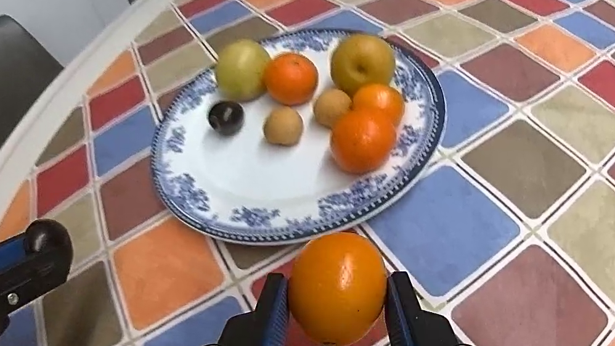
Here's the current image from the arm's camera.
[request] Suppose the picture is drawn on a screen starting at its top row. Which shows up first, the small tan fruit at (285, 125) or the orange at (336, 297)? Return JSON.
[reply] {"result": "the small tan fruit"}
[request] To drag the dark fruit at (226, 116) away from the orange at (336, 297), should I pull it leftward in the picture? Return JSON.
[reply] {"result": "yes"}
